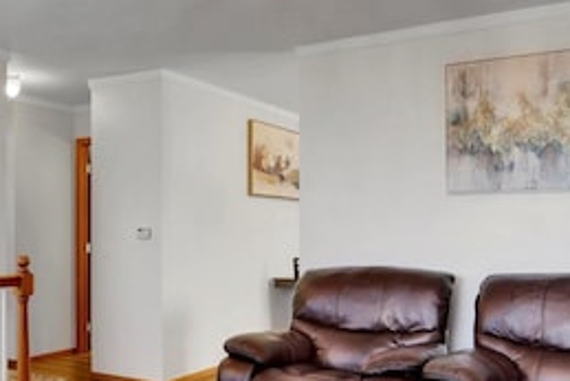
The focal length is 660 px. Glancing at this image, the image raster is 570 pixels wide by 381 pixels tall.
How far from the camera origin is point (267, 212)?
652 centimetres

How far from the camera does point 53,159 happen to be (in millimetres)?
6204

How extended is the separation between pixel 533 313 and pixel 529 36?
1610 millimetres

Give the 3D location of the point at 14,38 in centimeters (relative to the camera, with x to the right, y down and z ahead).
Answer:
(-178, -99, 422)

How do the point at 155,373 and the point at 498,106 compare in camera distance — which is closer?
the point at 498,106

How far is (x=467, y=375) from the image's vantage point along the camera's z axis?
2980 millimetres

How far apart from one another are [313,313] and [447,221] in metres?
1.00

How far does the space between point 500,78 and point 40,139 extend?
4127mm

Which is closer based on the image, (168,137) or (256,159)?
(168,137)

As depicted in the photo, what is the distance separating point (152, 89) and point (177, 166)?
632mm

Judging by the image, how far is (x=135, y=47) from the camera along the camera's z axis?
448 centimetres

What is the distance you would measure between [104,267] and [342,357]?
2.48 metres

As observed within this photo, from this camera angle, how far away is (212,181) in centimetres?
567

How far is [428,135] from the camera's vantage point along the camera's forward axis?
4.21m

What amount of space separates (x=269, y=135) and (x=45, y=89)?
218 cm

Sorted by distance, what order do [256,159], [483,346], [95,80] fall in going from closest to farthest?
1. [483,346]
2. [95,80]
3. [256,159]

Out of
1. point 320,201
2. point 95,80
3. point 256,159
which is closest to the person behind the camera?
point 320,201

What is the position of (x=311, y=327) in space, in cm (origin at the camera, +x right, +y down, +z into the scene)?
(14, 82, 393)

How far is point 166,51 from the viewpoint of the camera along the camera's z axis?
4615 millimetres

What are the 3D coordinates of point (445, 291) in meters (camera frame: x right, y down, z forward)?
(0.88, 0.57, 3.75)

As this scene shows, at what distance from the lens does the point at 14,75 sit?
16.6ft

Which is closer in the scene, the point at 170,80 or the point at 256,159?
the point at 170,80

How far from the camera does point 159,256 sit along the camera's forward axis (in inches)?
199
